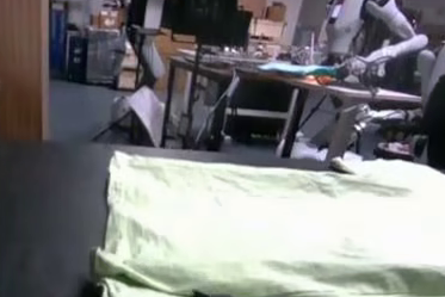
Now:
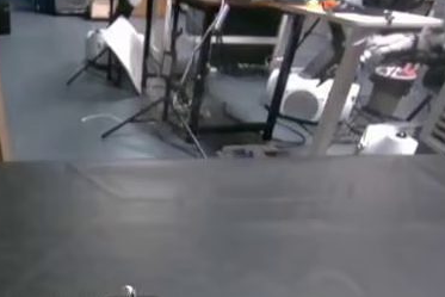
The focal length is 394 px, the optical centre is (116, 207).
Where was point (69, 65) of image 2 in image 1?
[95, 125]
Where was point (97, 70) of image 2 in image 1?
[120, 131]
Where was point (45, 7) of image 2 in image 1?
[77, 77]
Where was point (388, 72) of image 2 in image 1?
[389, 147]
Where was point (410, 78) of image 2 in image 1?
[409, 153]
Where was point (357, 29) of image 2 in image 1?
[347, 99]
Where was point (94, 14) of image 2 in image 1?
[121, 85]
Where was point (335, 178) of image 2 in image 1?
[289, 167]
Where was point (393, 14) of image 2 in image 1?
[378, 89]
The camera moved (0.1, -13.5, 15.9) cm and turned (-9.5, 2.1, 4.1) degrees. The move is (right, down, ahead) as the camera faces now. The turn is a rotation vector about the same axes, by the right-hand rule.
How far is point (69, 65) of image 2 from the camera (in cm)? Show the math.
Match in image 1: (95, 125)
Lens distortion: small
Corrected for the turn = (95, 125) rotated by (9.5, -2.1, -4.1) degrees = (70, 56)
Shift in y = 56 − 65 = -9 px, too small to triangulate
Estimated depth ≈ 359.4 cm
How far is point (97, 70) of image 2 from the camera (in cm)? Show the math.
Match in image 1: (120, 131)
Lens distortion: small
Corrected for the turn = (120, 131) rotated by (9.5, -2.1, -4.1) degrees = (97, 61)
Shift in y = 61 − 70 = -9 px, too small to triangulate
Estimated depth ≈ 347.6 cm
